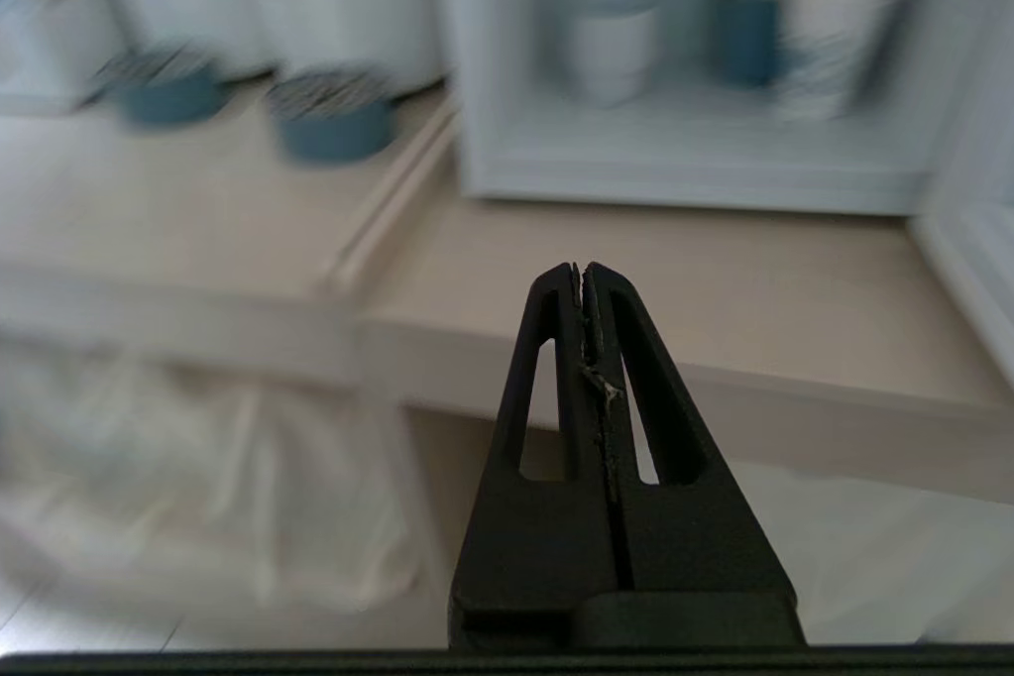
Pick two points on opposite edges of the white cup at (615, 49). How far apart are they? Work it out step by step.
Actual size ≈ 7.3 cm
Edges: (569, 49), (658, 49)
Size in the image = 658 - 569 = 89 px
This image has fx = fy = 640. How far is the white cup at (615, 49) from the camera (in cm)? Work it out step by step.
Depth = focal length × actual size / size in the image = 640 × 7.3 / 89 = 52.5 cm
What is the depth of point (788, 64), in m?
0.497
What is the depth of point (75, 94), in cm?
72.3
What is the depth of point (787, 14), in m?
0.481
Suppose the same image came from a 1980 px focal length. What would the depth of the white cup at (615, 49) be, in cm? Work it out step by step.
Depth = focal length × actual size / size in the image = 1980 × 7.3 / 89 = 162.4 cm
